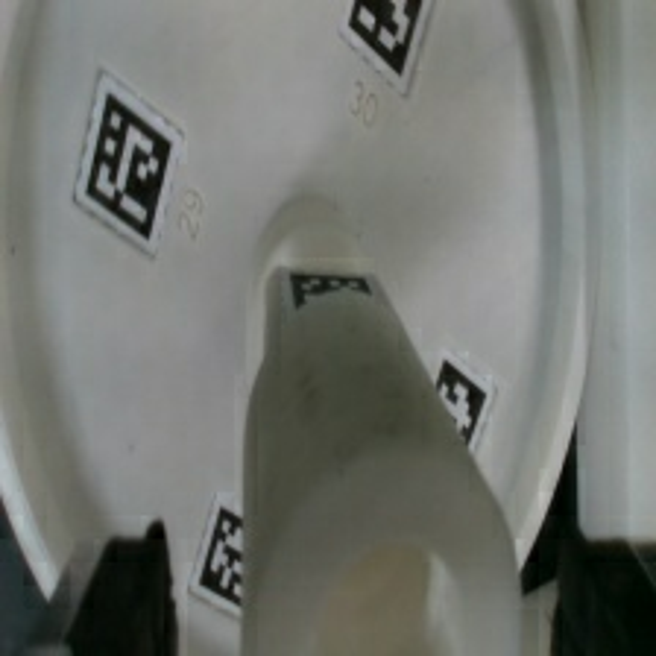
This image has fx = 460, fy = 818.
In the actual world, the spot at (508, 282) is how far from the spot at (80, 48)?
Approx. 15.2 cm
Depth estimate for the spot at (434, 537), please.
Approx. 6.6 cm
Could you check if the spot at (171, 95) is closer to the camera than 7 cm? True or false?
False
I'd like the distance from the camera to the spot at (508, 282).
Approx. 17.6 cm
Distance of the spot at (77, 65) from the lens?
Approx. 14.1 cm
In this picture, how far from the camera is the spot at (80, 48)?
Approx. 14.0 cm
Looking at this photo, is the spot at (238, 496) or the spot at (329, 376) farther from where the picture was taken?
The spot at (238, 496)
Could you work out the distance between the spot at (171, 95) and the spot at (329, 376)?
Approx. 9.7 cm
